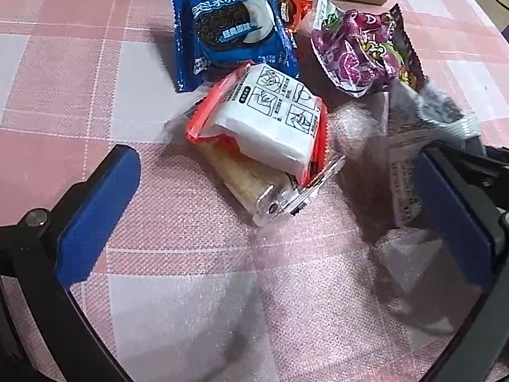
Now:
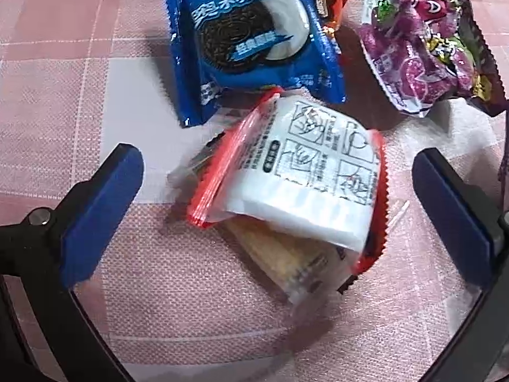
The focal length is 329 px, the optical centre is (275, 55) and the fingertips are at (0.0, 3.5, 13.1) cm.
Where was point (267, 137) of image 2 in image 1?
[242, 84]
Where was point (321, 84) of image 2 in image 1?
[281, 63]
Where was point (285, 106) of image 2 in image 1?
[254, 69]
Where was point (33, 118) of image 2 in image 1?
[55, 78]
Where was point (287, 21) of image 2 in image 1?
[259, 16]
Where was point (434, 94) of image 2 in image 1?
[365, 80]
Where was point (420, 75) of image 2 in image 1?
[355, 66]
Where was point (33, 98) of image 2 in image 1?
[56, 64]
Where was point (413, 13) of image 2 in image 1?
[352, 22]
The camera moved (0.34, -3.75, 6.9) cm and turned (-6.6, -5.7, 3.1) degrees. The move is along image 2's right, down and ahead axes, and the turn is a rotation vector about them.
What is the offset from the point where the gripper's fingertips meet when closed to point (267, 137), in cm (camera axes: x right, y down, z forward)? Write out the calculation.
Same point in image 1: (242, 84)
Lens distortion: small
With the camera's turn undone = (242, 84) rotated by (6.6, 5.7, -3.1) degrees = (275, 47)
Disparity in y = 47 - 137 = -90 px
Pixels from centre = 47 - 55 = -8 px
Depth = (focal length × move down - pixels from centre × move ahead) / disparity = (329 × (-3.75) - (-8) × 6.9) / (-90) = (-1233.75 - (-55.2)) / (-90) = -1178.55 / (-90) = 13.1 cm
Right of the camera = (x - centre x) × depth / focal length = (267 - 275) × 13.1 / 329 = -0.3 cm
Down from the camera = (y - centre y) × depth / focal length = (137 - 55) × 13.1 / 329 = 3.3 cm
Offset = (right, down, depth) - fingertips = (-0.3, 3.3, 13.1) - (0.0, 3.5, 13.1) = (-0.3, -0.2, 0.0) cm
Would closing now pinch that exact spot? yes
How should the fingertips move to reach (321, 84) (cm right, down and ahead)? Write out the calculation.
Same point in image 1: (281, 63)
Lens distortion: small
With the camera's turn undone = (281, 63) rotated by (6.6, 5.7, -3.1) degrees = (313, 24)
Disparity in y = 24 - 84 = -60 px
Pixels from centre = 24 - 55 = -31 px
Depth = (focal length × move down - pixels from centre × move ahead) / disparity = (329 × (-3.75) - (-31) × 6.9) / (-60) = (-1233.75 - (-213.9)) / (-60) = -1019.85 / (-60) = 17.0 cm
Right of the camera = (x - centre x) × depth / focal length = (321 - 275) × 17.0 / 329 = 2.4 cm
Down from the camera = (y - centre y) × depth / focal length = (84 - 55) × 17.0 / 329 = 1.5 cm
Offset = (right, down, depth) - fingertips = (2.4, 1.5, 17.0) - (0.0, 3.5, 13.1) = (2.4, -2.0, 3.9) cm
Would closing now pinch that exact spot? no
